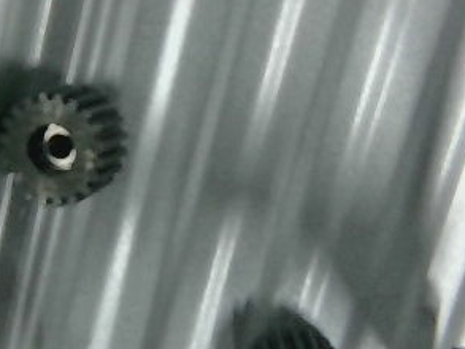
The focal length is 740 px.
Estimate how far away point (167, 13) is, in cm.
14.0
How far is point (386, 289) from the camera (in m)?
0.15
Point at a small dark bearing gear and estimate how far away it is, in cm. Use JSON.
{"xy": [61, 138], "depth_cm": 13.7}
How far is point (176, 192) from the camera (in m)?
0.15
